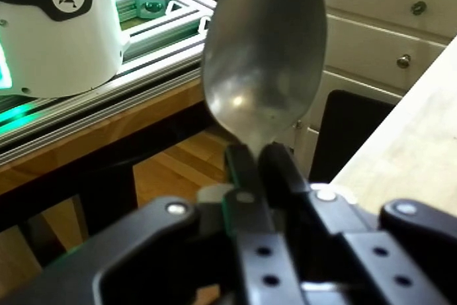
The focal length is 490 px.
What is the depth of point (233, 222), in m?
0.114
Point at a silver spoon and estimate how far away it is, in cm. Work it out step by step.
Pixel: (266, 35)
Endpoints: (208, 33), (323, 64)
Size in pixels = sqrt((323 - 208)^2 + (64 - 33)^2) = 119 px
Real size: about 4.1 cm
Distance from the camera = focal length * real size / size in pixels = 490 * 4.1 / 119 = 16.9 cm
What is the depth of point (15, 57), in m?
0.518
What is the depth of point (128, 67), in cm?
58.2
